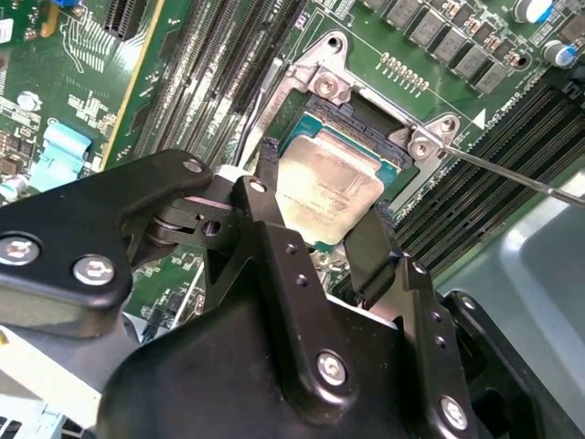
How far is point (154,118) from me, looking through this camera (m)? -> 0.146 meters
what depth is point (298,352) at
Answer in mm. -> 61 millimeters
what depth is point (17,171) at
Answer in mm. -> 163 millimeters
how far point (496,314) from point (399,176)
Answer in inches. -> 3.0 inches
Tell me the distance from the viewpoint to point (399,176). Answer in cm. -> 15.9 centimeters
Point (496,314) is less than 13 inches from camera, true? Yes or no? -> yes
